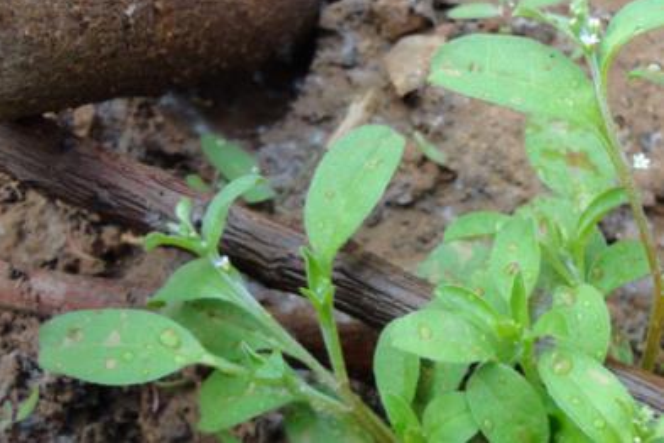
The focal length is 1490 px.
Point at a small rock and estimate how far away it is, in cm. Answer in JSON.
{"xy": [411, 61], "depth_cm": 30.0}
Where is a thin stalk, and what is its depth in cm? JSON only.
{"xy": [333, 344], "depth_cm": 23.5}
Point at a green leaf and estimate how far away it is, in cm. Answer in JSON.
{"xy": [117, 347], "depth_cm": 23.5}
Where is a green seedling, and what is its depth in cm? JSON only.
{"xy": [506, 0], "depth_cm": 29.9}
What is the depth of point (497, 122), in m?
0.292
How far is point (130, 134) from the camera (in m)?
0.303
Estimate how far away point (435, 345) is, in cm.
22.0
